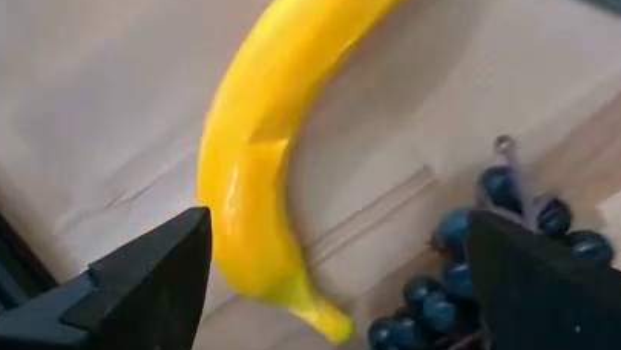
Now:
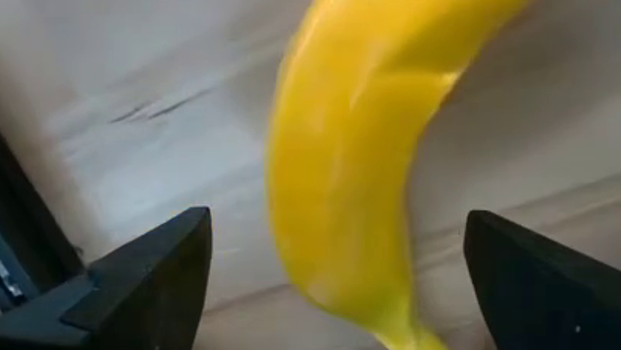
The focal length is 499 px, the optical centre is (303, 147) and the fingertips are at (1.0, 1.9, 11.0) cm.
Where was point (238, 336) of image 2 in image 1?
[208, 347]
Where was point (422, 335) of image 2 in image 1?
[323, 306]
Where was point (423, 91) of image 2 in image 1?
[270, 152]
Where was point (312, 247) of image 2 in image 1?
[237, 257]
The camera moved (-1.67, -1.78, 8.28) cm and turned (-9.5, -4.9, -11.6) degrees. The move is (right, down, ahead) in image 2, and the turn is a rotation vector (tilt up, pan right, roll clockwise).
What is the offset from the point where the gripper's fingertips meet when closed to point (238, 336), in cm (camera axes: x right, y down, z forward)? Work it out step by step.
Same point in image 1: (208, 347)
Lens distortion: small
Corrected for the turn = (208, 347) rotated by (9.5, 4.9, 11.6) degrees = (227, 237)
Disparity in y = 237 - 336 = -99 px
Pixels from centre = 237 - 147 = 90 px
Depth = (focal length * move down - pixels from centre * move ahead) / disparity = (499 * (-1.78) - 90 * 8.28) / (-99) = (-888.22 - 745.2) / (-99) = -1633.42 / (-99) = 16.5 cm
Right of the camera = (x - centre x) * depth / focal length = (238 - 303) * 16.5 / 499 = -2.1 cm
Down from the camera = (y - centre y) * depth / focal length = (336 - 147) * 16.5 / 499 = 6.2 cm
Offset = (right, down, depth) - fingertips = (-2.1, 6.2, 16.5) - (1.0, 1.9, 11.0) = (-3.1, 4.3, 5.5) cm
Between the fingers? no
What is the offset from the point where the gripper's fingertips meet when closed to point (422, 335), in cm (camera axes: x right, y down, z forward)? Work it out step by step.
Same point in image 1: (323, 306)
Lens distortion: small
Corrected for the turn = (323, 306) rotated by (9.5, 4.9, 11.6) degrees = (341, 225)
Disparity in y = 225 - 335 = -110 px
Pixels from centre = 225 - 147 = 78 px
Depth = (focal length * move down - pixels from centre * move ahead) / disparity = (499 * (-1.78) - 78 * 8.28) / (-110) = (-888.22 - 645.84) / (-110) = -1534.06 / (-110) = 13.9 cm
Right of the camera = (x - centre x) * depth / focal length = (422 - 303) * 13.9 / 499 = 3.3 cm
Down from the camera = (y - centre y) * depth / focal length = (335 - 147) * 13.9 / 499 = 5.2 cm
Offset = (right, down, depth) - fingertips = (3.3, 5.2, 13.9) - (1.0, 1.9, 11.0) = (2.3, 3.3, 2.9) cm
Between the fingers? no
